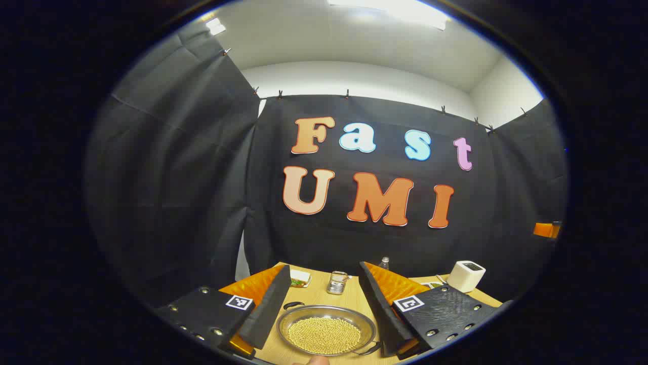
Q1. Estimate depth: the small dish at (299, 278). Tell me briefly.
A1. About 0.641 metres.

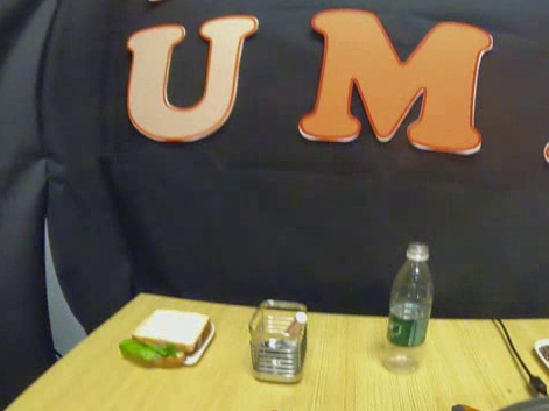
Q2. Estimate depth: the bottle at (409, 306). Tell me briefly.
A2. About 0.482 metres.

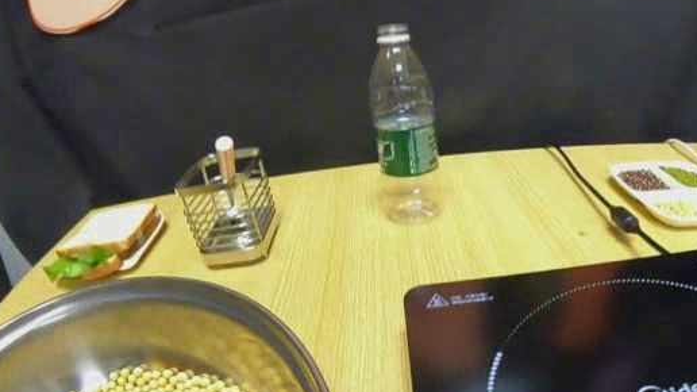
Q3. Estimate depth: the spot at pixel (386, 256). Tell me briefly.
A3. About 0.418 metres.

